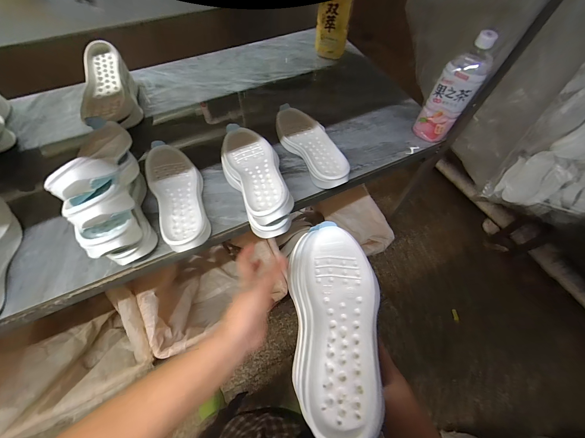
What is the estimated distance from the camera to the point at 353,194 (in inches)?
41.45

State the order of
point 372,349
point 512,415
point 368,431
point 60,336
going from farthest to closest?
1. point 512,415
2. point 60,336
3. point 372,349
4. point 368,431

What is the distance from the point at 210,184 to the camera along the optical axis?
55.7 cm

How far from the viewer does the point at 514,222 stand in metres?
1.41

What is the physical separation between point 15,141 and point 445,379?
180.2 centimetres

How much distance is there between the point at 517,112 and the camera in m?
0.54

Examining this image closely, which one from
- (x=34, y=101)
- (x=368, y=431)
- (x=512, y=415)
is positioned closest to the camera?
(x=368, y=431)

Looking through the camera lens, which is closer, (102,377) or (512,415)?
(102,377)

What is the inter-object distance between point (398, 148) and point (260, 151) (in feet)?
1.14

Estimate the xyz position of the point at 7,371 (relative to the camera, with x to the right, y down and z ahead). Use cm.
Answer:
(-92.3, 49.5, 79.8)

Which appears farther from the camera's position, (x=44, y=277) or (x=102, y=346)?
(x=102, y=346)

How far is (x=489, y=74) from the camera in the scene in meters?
0.50

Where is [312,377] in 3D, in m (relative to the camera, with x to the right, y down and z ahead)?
(0.022, 0.176, 0.274)

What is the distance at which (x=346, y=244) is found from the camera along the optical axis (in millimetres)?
376

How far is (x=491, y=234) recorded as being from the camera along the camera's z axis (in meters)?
1.56

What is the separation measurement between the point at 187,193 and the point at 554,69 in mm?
778

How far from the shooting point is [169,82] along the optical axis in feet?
2.41

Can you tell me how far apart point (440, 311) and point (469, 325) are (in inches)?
5.74

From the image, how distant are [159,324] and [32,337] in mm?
506

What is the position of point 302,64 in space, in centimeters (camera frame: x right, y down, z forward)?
(3.3, -50.2, 80.3)

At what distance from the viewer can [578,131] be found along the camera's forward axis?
1.25 meters

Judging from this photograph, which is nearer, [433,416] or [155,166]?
[155,166]

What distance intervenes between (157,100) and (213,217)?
431 mm
